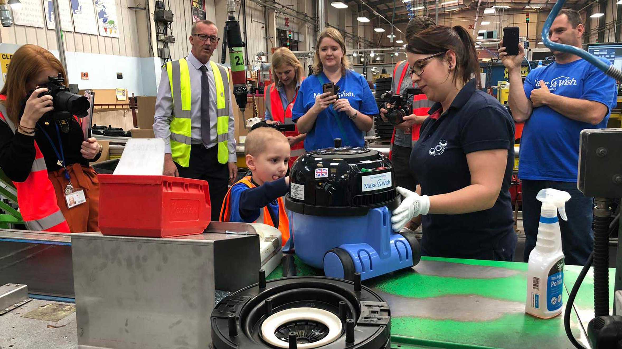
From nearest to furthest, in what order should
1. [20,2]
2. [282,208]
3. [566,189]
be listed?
[282,208] < [566,189] < [20,2]

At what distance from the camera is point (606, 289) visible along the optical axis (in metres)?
0.68

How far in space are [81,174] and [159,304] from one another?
4.05ft

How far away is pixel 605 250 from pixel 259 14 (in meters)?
10.6

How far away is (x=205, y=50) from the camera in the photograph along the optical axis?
8.57ft

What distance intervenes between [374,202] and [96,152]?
138 cm

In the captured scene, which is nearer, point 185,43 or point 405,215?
point 405,215

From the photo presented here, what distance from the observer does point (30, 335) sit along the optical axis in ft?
2.84

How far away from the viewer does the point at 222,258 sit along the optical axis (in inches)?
35.6

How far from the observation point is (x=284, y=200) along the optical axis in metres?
1.16

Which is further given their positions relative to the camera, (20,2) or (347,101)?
(20,2)

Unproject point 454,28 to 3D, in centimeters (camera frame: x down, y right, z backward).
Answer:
(-48, 47, -136)

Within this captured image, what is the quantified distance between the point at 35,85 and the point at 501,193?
176 cm

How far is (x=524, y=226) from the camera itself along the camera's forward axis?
7.04ft

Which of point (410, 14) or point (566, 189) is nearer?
point (566, 189)

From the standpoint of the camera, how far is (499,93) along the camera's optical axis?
14.3ft

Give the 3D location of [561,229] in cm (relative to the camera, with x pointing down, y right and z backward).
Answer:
(26, 118, -197)

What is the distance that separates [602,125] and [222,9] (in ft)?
26.4

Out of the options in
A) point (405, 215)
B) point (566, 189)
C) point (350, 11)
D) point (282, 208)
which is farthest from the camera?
point (350, 11)

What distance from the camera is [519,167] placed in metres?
2.15

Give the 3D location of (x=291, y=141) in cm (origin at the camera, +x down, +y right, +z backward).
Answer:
(-22, -13, -275)

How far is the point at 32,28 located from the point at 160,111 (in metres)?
3.44

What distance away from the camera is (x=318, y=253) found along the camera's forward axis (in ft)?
3.35
